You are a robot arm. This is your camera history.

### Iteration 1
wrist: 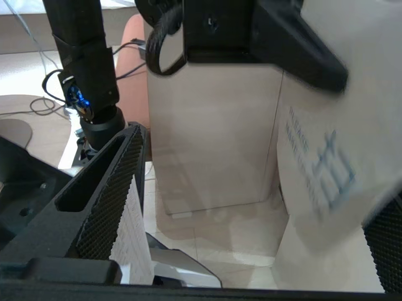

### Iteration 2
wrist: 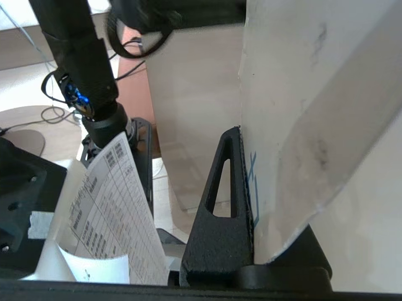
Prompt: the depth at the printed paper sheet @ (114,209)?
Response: Approximately 12.1 inches.

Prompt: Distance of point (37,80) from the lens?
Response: Approximately 72.8 inches.

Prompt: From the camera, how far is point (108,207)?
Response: Approximately 11.5 inches.

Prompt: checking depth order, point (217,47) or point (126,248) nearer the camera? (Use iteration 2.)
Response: Point (126,248).

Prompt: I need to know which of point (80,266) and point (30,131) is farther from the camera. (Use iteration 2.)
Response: Point (30,131).

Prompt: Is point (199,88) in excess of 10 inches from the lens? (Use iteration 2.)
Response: Yep.

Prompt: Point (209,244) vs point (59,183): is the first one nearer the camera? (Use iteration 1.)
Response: Nope.

